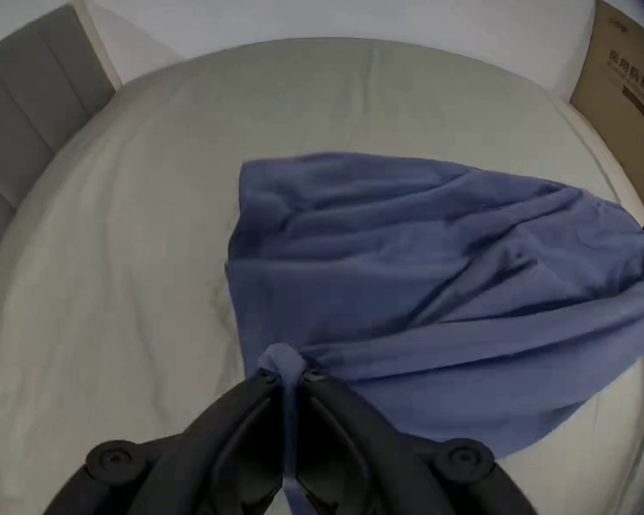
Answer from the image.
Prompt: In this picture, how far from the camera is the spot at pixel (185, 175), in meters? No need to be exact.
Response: Its depth is about 0.17m.

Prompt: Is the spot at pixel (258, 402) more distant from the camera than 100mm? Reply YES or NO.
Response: NO

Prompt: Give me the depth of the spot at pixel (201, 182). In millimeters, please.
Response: About 170mm.

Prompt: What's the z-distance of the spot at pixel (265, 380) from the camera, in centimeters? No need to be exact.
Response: 9cm or so.

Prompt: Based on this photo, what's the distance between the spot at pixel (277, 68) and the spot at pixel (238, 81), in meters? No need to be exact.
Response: 0.06m

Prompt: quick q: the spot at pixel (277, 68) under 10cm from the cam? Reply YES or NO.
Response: NO

